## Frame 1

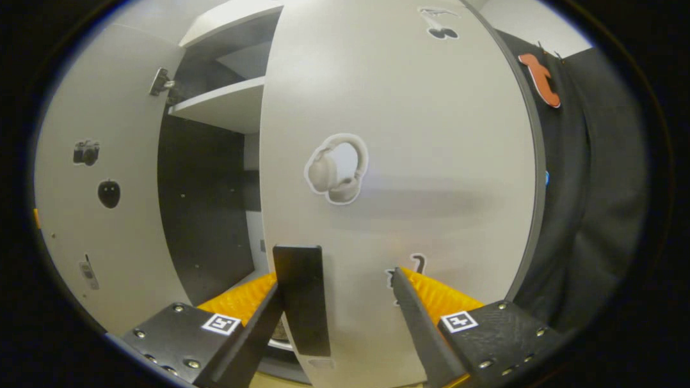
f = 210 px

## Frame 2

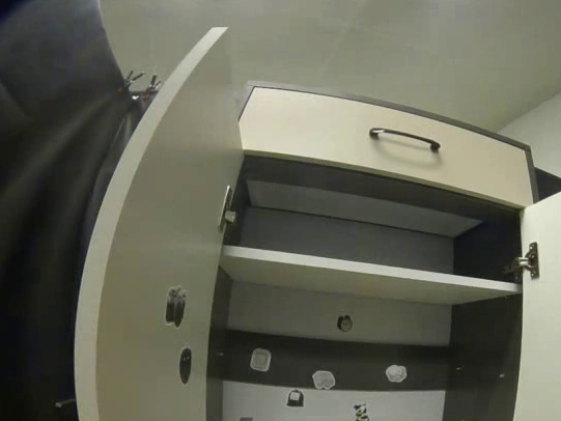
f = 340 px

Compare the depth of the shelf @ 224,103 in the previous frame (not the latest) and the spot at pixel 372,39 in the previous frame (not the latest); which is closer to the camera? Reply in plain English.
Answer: Pretty sure it's the spot at pixel 372,39 in the previous frame (not the latest).
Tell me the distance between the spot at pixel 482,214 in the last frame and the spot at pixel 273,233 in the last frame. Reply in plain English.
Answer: Somewhere around 44.5 centimeters.
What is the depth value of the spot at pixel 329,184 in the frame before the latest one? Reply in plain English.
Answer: Estimated at 15.0 centimeters.
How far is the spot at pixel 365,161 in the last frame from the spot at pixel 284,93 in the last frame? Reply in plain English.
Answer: Best guess: 20.4 centimeters.
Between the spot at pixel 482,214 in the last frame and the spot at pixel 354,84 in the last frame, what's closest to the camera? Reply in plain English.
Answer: It looks like the spot at pixel 482,214 in the last frame is nearer.
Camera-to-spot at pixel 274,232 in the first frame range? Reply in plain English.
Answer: Around 16.0 centimeters.
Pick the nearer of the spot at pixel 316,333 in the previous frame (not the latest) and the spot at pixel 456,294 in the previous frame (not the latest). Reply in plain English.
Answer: It's the spot at pixel 456,294 in the previous frame (not the latest).
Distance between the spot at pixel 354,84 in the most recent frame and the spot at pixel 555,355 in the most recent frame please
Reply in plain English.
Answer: Roughly 218.7 centimeters.
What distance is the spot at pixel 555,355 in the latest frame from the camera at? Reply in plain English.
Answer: Depth: 29.8 centimeters.
